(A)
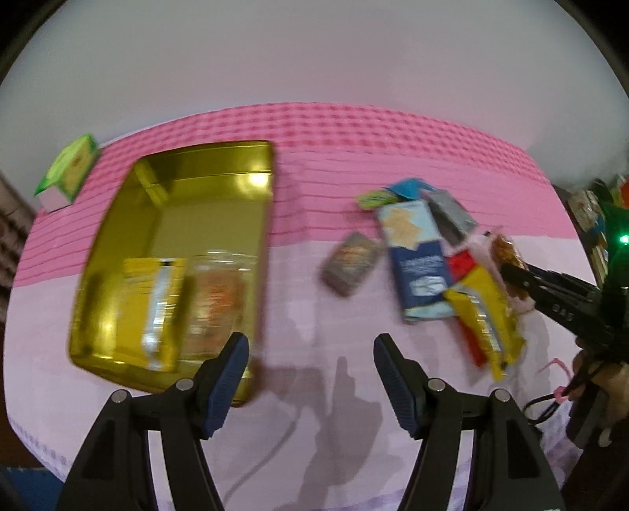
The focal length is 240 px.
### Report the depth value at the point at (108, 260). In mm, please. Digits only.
180

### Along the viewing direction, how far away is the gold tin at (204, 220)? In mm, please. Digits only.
231

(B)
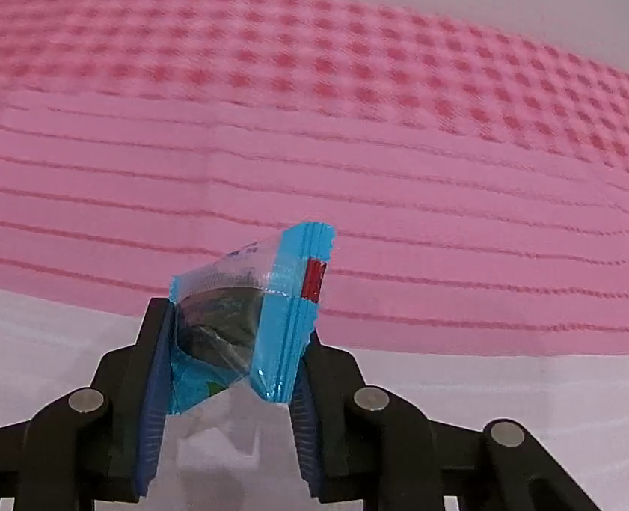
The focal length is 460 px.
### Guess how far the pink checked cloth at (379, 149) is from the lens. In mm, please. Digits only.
235

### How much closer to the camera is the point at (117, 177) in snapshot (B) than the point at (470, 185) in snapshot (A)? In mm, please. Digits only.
77

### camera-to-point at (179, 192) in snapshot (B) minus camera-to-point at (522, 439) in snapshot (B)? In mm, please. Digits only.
130

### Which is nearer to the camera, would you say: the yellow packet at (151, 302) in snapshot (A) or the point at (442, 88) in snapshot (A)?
yellow packet at (151, 302) in snapshot (A)

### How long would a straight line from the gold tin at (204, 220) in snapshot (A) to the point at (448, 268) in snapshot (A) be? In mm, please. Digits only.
243

